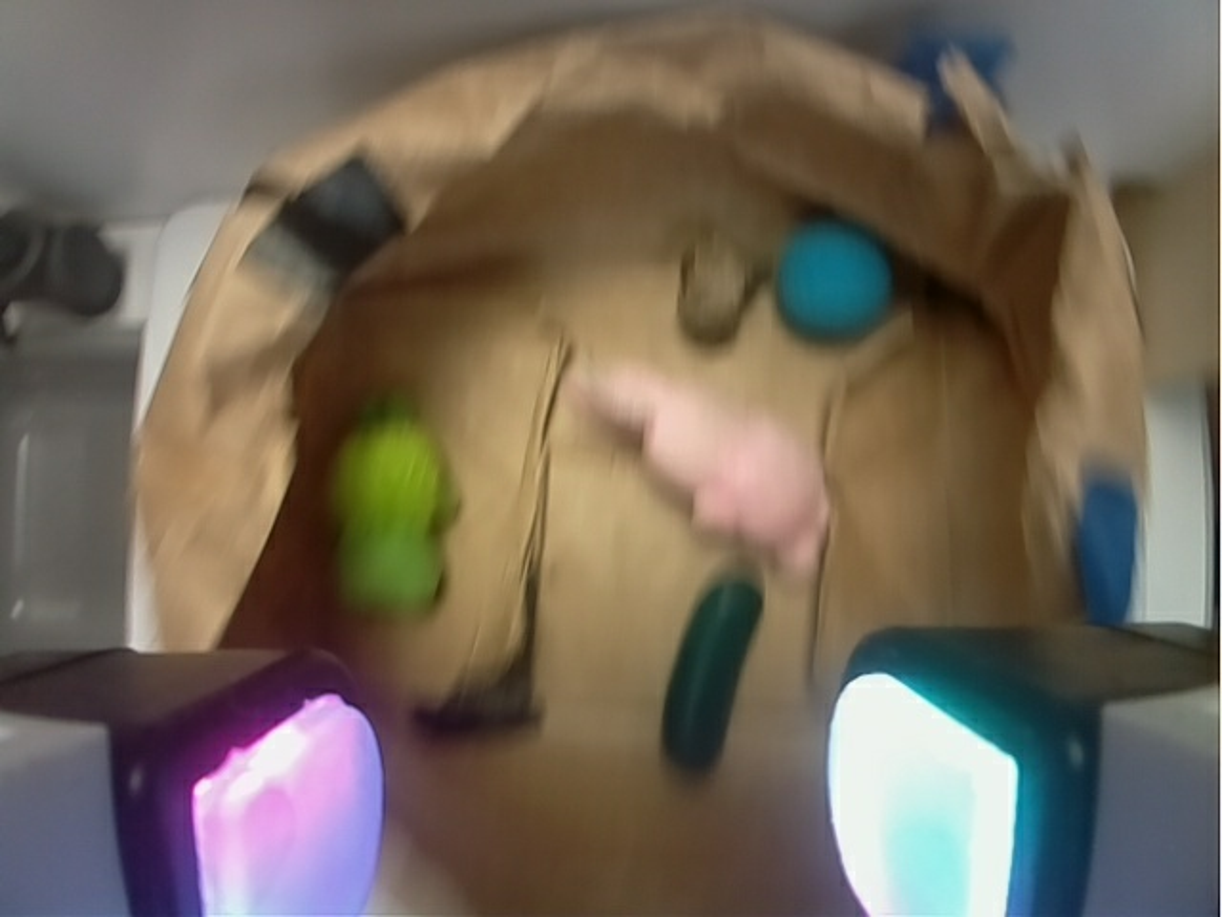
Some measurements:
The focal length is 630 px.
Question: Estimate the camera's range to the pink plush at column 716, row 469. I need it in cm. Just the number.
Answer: 20.4

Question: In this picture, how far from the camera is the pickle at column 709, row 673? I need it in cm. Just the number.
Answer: 21.6

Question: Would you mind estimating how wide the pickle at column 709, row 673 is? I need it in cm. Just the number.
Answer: 2.4

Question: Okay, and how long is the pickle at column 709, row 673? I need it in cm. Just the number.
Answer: 7.1

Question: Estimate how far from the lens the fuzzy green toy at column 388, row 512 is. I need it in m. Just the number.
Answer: 0.217

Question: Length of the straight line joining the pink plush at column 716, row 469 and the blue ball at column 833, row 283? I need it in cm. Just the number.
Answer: 7.9

